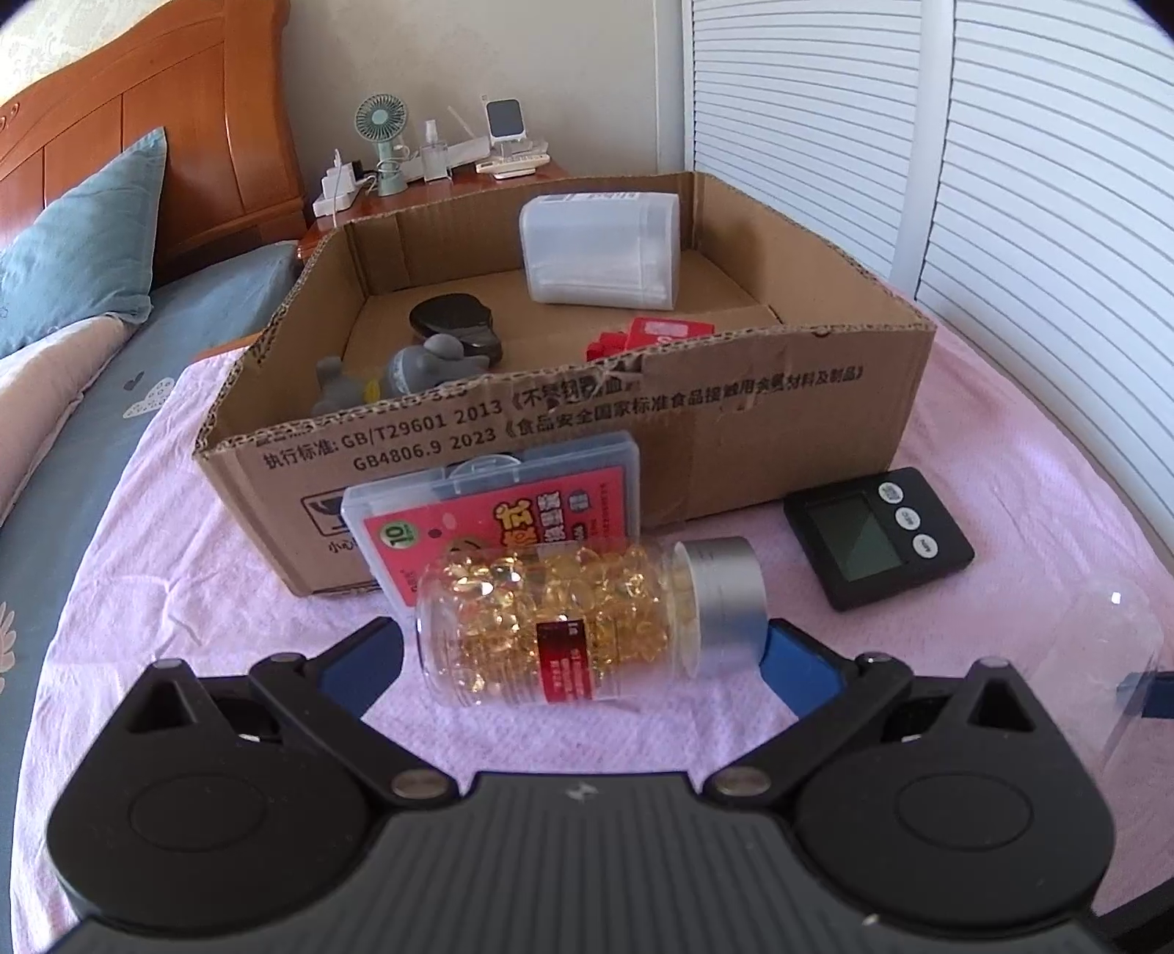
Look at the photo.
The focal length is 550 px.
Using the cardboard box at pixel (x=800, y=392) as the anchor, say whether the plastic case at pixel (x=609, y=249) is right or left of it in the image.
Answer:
Left.
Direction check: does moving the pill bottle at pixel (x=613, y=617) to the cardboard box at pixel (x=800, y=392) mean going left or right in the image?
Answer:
Right.
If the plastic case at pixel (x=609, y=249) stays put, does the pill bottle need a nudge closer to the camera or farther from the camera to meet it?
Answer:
Farther.
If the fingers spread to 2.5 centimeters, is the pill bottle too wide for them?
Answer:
Yes.
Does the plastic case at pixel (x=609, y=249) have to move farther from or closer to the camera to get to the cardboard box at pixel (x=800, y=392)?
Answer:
Closer.
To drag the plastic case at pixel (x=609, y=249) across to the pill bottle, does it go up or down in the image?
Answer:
Down.
